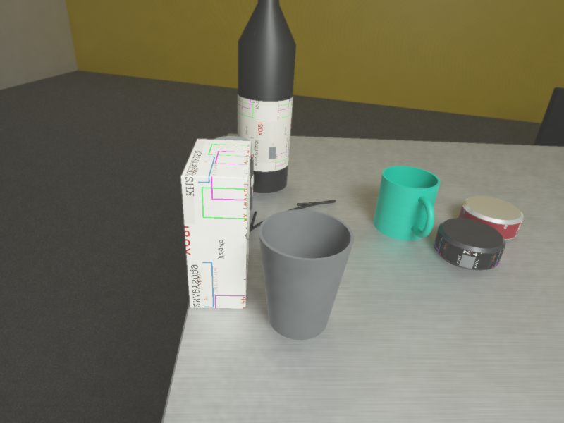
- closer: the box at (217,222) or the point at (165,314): The box at (217,222).
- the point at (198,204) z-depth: 389 mm.
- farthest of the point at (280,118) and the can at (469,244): The point at (280,118).
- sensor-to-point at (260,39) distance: 590 mm.
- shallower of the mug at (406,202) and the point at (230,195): The point at (230,195).
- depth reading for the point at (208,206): 391 mm.
